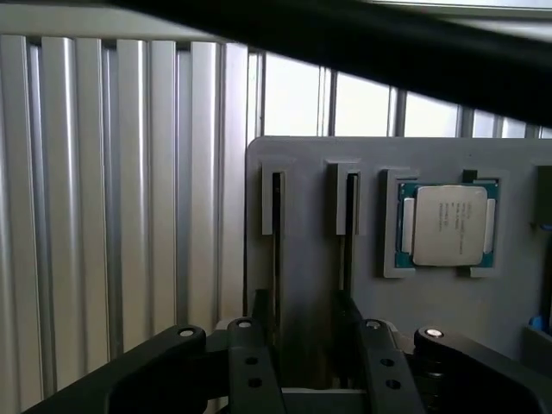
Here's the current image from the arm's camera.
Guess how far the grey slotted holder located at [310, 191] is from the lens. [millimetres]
Approx. 188 millimetres.
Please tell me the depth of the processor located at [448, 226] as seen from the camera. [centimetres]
Approx. 17.6 centimetres.
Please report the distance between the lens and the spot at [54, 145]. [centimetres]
Approx. 18.9 centimetres.
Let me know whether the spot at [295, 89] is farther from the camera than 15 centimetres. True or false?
True.
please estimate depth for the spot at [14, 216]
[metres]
Approx. 0.192 metres.
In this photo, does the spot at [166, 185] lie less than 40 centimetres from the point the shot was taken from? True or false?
True.
